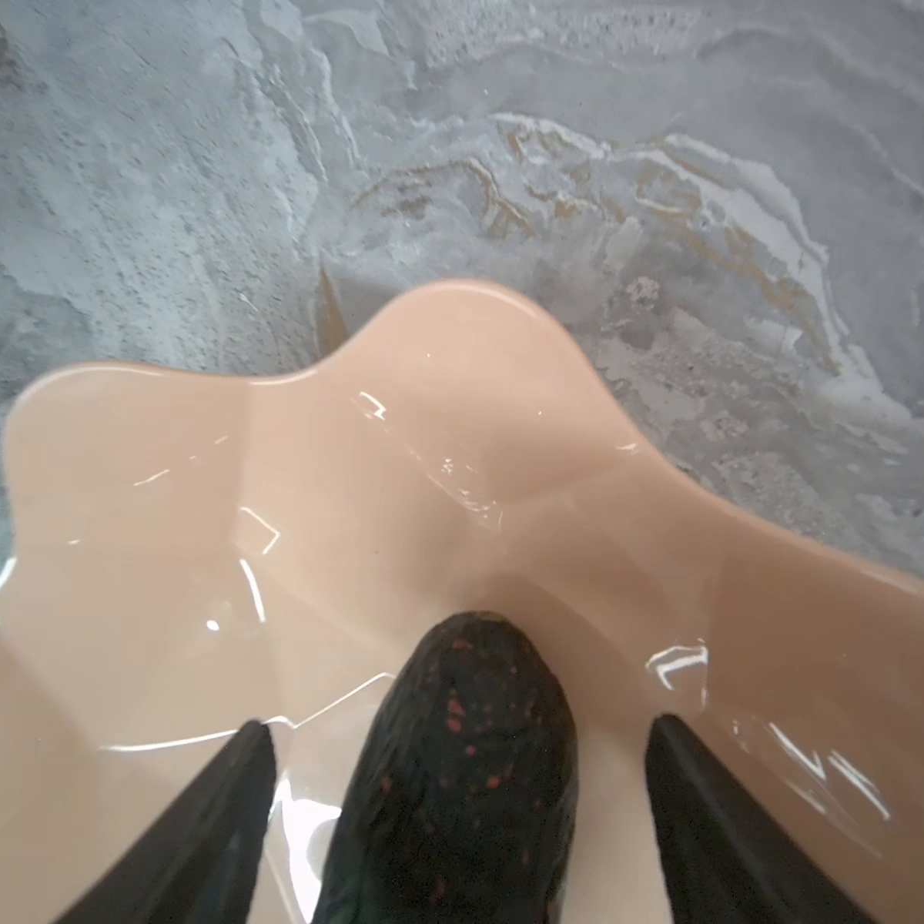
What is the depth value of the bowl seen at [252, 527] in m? 0.138 m
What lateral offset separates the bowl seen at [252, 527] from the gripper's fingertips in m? left 0.053 m
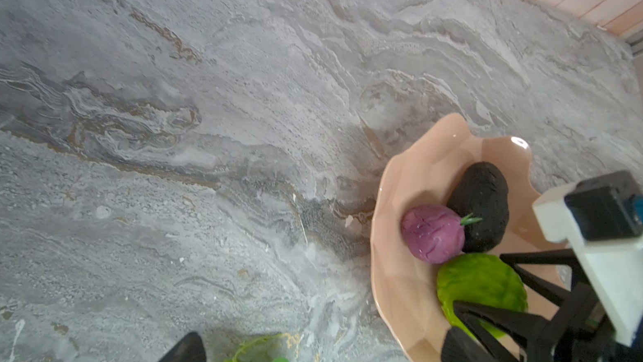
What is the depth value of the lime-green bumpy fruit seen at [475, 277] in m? 0.254 m
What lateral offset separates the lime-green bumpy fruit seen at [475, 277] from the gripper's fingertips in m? right 0.142 m
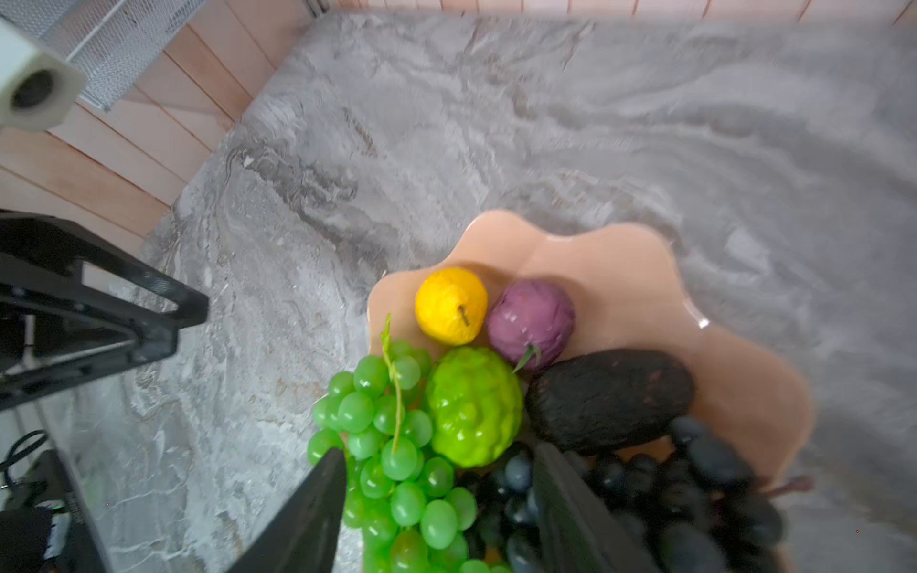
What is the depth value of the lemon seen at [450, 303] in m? 0.199 m
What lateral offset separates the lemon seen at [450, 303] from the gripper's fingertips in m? right 0.010 m
